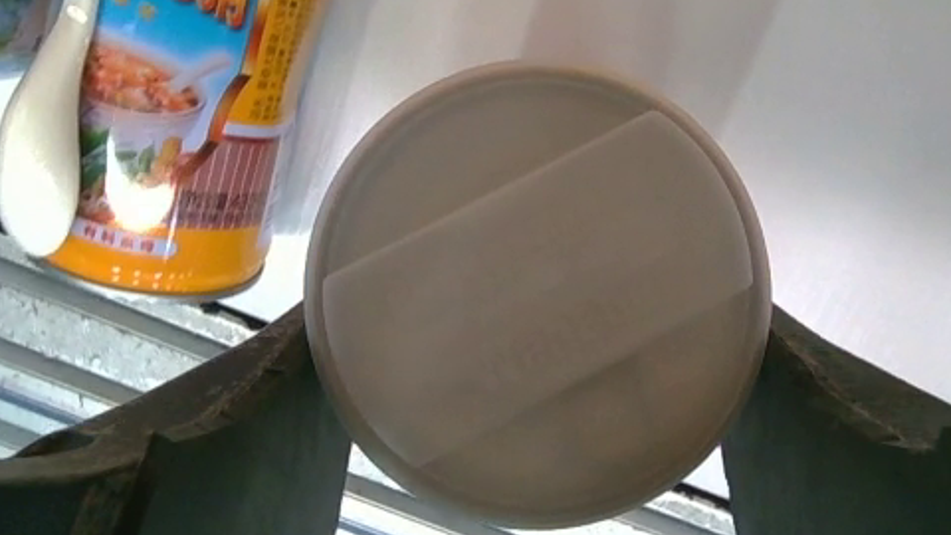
Input: From this vantage point, how far off is the white spoon at column 38, row 139? (Unit: millimetres)
Output: 175
Input: Jaw opening for the pale lid at column 539, row 292? (Unit: millimetres)
Output: 66
